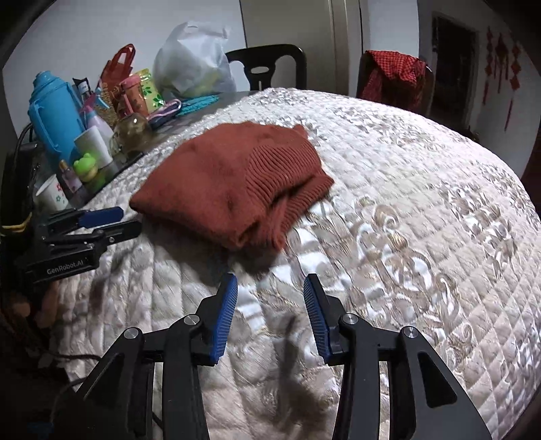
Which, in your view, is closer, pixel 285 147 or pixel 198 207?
pixel 198 207

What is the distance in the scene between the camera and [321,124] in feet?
1.121

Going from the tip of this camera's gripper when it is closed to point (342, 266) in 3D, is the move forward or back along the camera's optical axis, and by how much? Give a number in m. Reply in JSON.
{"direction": "forward", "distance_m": 0.026}

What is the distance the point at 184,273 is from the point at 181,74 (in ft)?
2.632

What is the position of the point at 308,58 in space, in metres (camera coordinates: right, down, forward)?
(0.208, -0.888, 0.813)

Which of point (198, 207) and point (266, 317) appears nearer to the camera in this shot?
point (266, 317)

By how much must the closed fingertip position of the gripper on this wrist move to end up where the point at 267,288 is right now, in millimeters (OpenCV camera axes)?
(-2, 9, 22)

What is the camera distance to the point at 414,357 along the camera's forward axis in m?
0.050

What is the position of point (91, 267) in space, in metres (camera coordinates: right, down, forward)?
(-0.135, 0.031, 0.114)

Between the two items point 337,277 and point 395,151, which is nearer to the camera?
point 337,277

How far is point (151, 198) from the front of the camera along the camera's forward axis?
0.598 ft

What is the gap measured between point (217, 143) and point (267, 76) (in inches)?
27.73

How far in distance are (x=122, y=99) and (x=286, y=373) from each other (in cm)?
80.5

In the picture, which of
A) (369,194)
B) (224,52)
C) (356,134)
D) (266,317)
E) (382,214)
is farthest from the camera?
(224,52)

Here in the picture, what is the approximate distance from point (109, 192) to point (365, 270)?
1.264 ft

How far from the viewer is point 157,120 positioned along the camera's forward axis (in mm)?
479

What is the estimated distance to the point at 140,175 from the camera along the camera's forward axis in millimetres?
294

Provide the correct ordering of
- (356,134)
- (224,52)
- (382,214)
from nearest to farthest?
(382,214)
(356,134)
(224,52)

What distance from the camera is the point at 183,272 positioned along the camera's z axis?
16.7 centimetres

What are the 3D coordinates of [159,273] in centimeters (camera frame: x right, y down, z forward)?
(-9.9, 4.2, 16.7)

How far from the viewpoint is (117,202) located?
0.833ft

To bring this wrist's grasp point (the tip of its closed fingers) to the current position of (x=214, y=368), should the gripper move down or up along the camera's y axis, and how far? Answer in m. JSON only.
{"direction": "down", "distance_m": 0.058}

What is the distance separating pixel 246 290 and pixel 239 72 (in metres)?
0.920

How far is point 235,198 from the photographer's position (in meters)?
0.157

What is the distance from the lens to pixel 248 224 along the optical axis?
0.141 metres

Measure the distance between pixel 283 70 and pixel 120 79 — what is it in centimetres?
63.0

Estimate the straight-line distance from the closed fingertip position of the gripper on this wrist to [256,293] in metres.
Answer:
0.025
